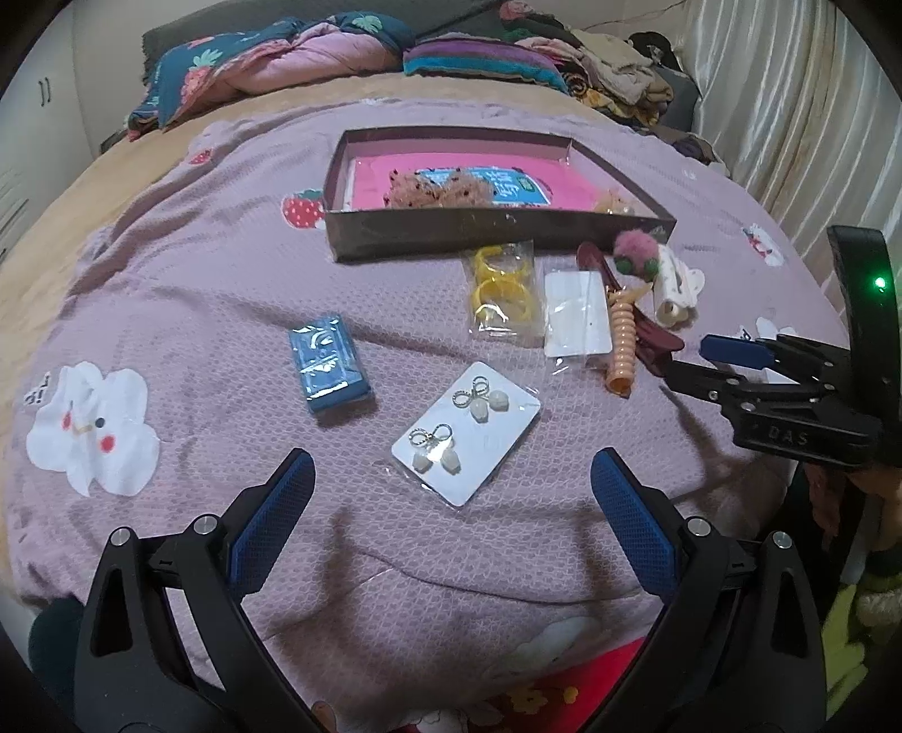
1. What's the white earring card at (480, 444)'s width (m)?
0.04 metres
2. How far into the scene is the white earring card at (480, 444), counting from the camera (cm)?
15 centimetres
